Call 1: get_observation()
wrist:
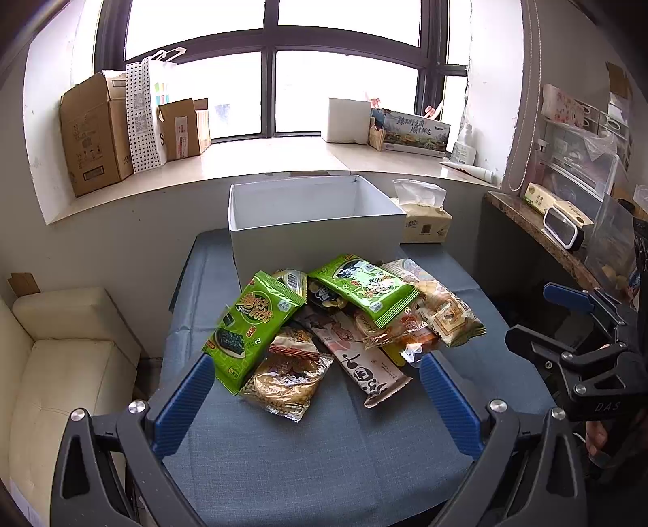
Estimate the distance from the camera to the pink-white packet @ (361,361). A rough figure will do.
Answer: 294 millimetres
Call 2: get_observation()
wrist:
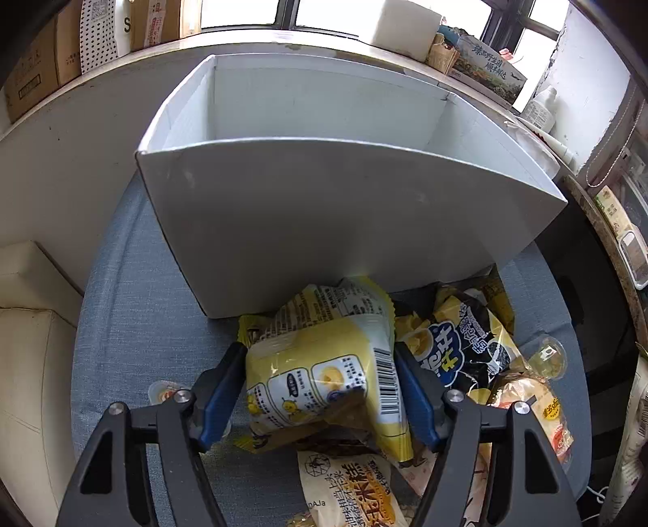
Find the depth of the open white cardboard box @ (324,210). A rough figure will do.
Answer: 90 millimetres
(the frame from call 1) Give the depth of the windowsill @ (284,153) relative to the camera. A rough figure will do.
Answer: 660 millimetres
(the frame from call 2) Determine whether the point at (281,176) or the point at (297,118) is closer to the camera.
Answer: The point at (281,176)
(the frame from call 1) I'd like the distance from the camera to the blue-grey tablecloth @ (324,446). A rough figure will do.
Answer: 231 millimetres
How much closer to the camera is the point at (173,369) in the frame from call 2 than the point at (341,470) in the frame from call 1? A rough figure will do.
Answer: 81 millimetres
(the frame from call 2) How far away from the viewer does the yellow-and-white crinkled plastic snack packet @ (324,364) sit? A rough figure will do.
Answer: 85 millimetres
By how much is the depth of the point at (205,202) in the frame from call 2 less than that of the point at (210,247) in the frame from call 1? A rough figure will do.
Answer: 439 millimetres
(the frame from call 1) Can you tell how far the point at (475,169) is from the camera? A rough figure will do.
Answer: 674 millimetres
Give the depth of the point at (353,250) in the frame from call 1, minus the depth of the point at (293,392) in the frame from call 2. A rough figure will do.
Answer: 331 millimetres
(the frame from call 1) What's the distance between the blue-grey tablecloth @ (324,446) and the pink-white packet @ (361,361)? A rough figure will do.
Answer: 114 millimetres
